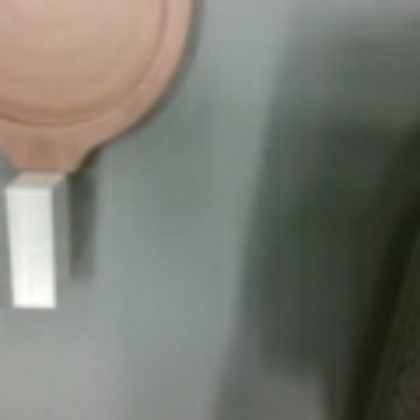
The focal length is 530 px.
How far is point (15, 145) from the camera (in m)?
0.259
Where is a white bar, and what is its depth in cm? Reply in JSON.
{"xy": [36, 204], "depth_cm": 23.9}
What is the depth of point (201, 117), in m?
0.266
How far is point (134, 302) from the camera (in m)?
0.300
